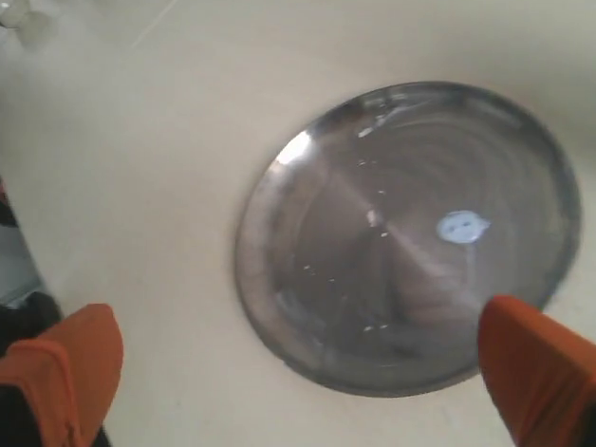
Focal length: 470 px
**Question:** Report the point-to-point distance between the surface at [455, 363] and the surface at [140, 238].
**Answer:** I'd say 47.0 centimeters.

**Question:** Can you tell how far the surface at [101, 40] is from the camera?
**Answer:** It's 86.4 centimeters away.

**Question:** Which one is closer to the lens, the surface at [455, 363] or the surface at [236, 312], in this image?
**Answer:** The surface at [455, 363], it seems.

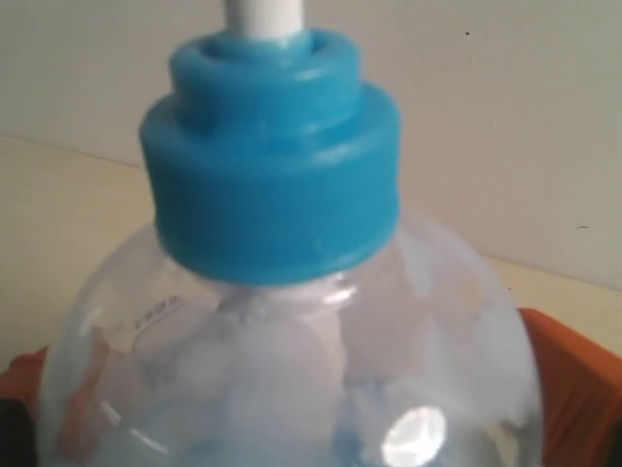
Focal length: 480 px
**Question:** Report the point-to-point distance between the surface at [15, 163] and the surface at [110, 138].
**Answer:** I'd say 15.6 centimeters.

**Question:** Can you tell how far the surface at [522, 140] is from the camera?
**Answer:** It's 31.0 centimeters away.

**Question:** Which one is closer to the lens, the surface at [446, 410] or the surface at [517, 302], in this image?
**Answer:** The surface at [446, 410], it seems.

